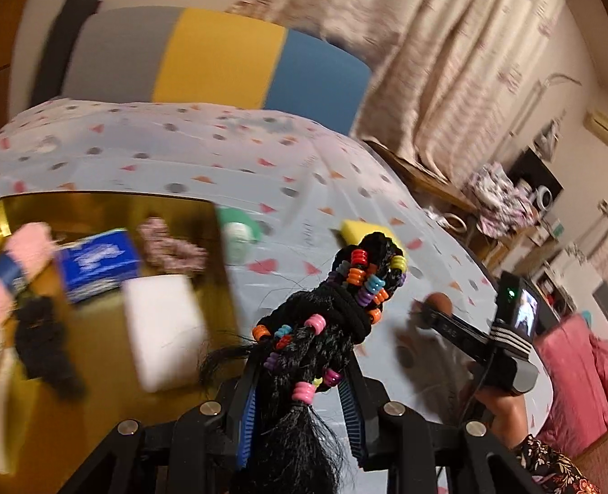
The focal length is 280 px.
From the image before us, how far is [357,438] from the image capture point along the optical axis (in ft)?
0.212

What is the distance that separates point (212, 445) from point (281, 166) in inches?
22.35

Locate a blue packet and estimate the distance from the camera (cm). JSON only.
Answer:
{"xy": [97, 264], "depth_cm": 18.1}

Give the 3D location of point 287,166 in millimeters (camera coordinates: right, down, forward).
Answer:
(-34, -172, 579)

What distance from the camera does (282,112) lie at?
83.9 centimetres

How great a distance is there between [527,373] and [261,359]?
265mm

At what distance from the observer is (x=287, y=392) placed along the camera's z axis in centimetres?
8.5

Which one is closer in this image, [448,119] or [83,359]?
[83,359]

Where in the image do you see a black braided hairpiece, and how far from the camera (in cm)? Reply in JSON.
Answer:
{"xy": [321, 323], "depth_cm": 10.1}

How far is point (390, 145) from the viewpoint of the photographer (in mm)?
1171

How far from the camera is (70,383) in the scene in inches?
5.15

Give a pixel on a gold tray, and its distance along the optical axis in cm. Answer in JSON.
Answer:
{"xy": [95, 205], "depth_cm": 22.8}

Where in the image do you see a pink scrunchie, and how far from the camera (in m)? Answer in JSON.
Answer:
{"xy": [172, 248], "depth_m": 0.254}

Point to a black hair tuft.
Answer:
[47, 343]

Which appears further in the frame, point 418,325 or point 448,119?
point 448,119

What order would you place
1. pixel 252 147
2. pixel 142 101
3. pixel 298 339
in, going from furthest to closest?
pixel 142 101 → pixel 252 147 → pixel 298 339

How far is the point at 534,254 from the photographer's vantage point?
6.721 ft

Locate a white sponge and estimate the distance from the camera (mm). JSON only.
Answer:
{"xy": [165, 328], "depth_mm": 180}

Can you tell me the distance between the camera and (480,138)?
1304 millimetres

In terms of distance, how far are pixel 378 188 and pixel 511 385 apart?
0.527 metres

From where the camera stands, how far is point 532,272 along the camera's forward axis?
2.081 metres

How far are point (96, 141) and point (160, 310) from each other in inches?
18.05

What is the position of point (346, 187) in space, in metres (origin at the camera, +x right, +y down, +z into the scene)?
(0.088, -0.126, 0.569)
